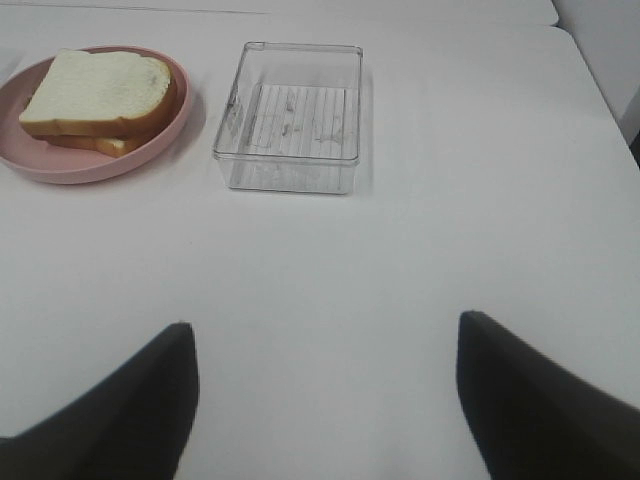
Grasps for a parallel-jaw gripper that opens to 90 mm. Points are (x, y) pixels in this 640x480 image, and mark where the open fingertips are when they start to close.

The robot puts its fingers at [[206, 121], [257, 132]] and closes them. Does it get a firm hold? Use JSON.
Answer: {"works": true}

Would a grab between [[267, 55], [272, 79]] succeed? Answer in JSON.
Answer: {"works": true}

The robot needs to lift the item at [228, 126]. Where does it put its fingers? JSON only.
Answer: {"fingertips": [[223, 103], [253, 104]]}

